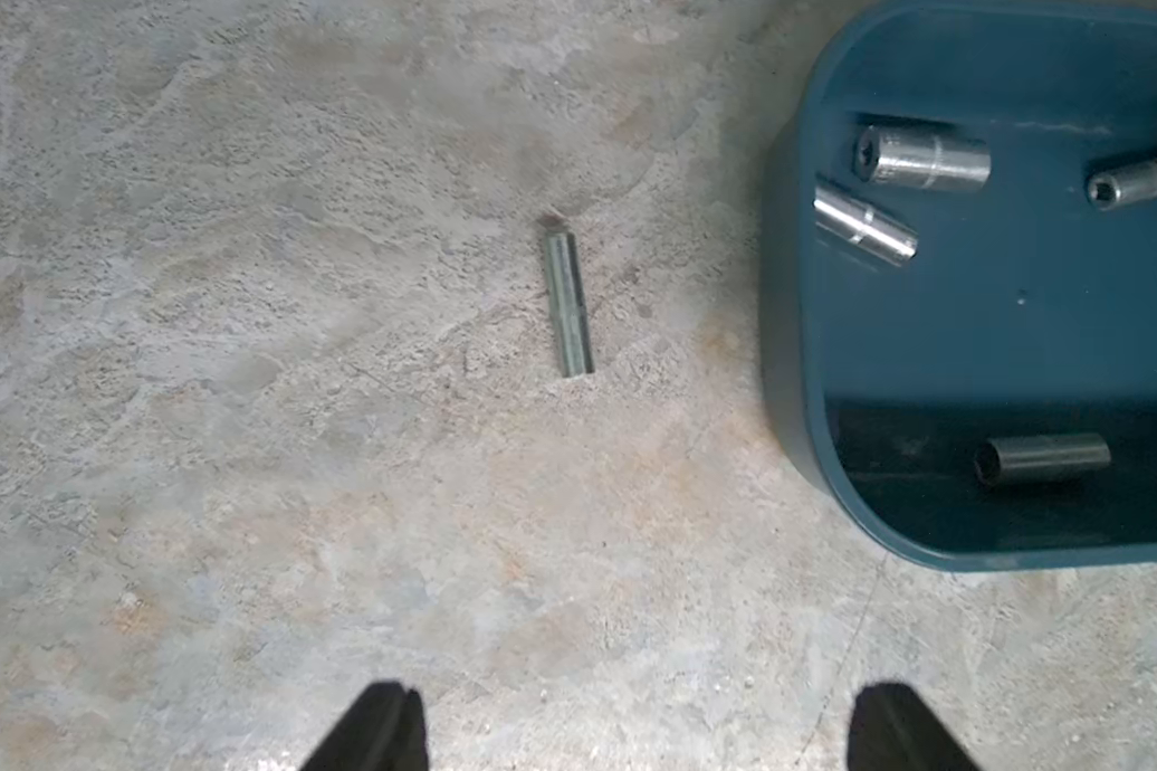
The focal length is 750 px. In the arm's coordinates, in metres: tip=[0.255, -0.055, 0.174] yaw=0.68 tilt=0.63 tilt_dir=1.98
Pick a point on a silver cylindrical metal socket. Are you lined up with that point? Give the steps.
Silver cylindrical metal socket: pixel (900, 155)
Going straight down, the gripper lands at: (548, 518)
Gap right in the picture ~ 0.127 m
Gap up in the picture ~ 0.120 m
Picture right, in the arm's axes = (cos(yaw), sin(yaw)) = (cos(0.68), sin(0.68)) = (0.778, 0.629)
Picture up, in the arm's axes = (-sin(yaw), cos(yaw)) = (-0.629, 0.778)
Move = gap right * picture right + gap up * picture up = 0.127 * (0.778, 0.629) + 0.120 * (-0.629, 0.778) = (0.023, 0.173) m
Target = tip + move = (0.255, -0.055) + (0.023, 0.173) = (0.278, 0.118) m
Length of the move = sqrt(0.023**2 + 0.173**2) = 0.175 m
Lined up (within 0.02 m)? 0.175 >= 0.02, so no
